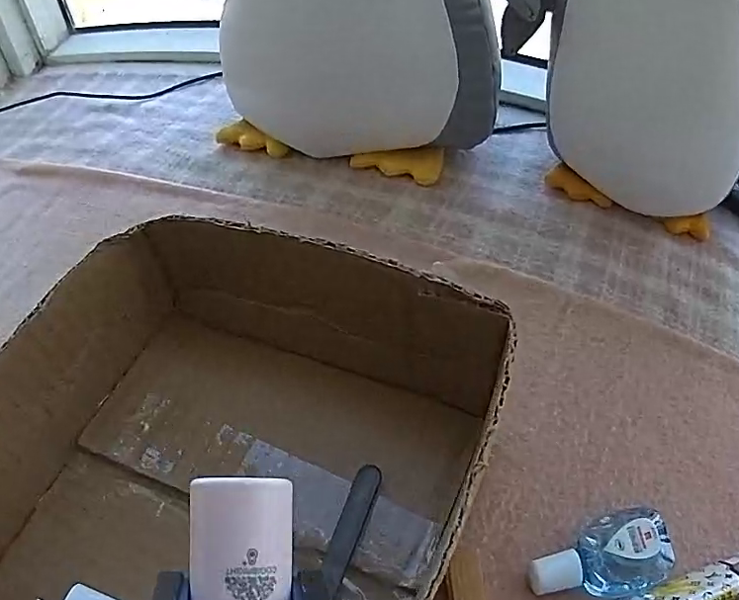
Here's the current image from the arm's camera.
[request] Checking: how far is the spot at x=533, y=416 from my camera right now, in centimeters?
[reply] 24.6 cm
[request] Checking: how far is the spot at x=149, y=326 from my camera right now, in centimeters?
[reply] 26.9 cm
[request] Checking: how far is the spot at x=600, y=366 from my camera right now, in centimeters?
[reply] 26.4 cm
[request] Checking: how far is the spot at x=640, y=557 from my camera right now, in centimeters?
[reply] 18.6 cm
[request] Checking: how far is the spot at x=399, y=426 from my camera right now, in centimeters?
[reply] 23.7 cm
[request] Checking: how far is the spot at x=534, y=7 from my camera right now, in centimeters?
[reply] 29.7 cm
